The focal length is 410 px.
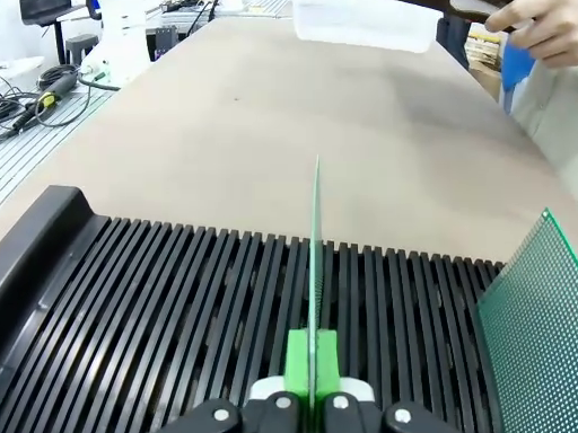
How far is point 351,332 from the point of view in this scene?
0.676 feet

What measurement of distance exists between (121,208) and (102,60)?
0.77 m

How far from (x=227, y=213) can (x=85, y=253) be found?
11.5 centimetres

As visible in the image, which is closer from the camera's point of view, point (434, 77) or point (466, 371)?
point (466, 371)

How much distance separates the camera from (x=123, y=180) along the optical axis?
0.35m

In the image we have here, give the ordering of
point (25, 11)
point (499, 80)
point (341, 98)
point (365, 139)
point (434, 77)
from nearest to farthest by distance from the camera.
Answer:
point (365, 139), point (341, 98), point (434, 77), point (25, 11), point (499, 80)

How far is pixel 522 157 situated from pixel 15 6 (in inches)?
131.38

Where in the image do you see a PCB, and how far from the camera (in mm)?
(554, 354), 140 mm

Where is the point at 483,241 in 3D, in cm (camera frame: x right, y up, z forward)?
(15.8, -1.9, 30.1)

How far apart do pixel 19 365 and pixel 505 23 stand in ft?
1.38

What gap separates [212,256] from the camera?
0.807 ft

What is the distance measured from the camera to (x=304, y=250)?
10.01 inches

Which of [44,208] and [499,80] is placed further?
[499,80]

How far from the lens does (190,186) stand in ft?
1.12

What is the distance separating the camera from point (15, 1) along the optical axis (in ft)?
7.27

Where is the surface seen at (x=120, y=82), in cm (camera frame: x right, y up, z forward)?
(-41.7, 33.5, 90.3)

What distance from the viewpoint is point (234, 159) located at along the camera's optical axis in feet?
1.25

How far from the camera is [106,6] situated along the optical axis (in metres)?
0.81

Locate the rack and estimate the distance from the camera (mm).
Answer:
[149,338], 200 mm
